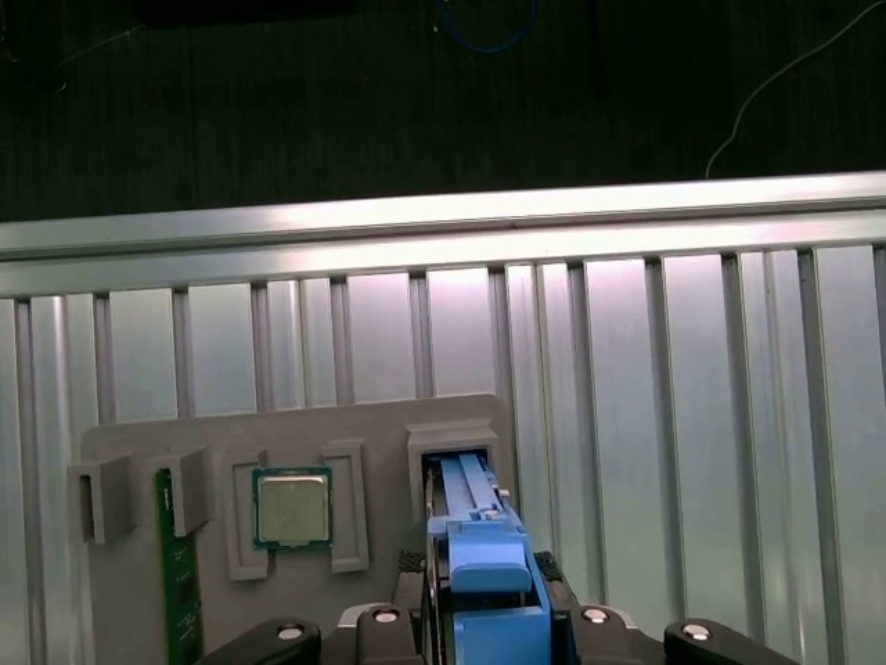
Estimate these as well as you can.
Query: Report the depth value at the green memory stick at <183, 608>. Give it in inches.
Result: 9.6
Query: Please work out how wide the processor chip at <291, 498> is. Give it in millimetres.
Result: 34
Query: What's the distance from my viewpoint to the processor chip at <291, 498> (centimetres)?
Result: 24.8
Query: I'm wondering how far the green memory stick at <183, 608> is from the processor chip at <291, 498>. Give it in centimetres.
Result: 6.8
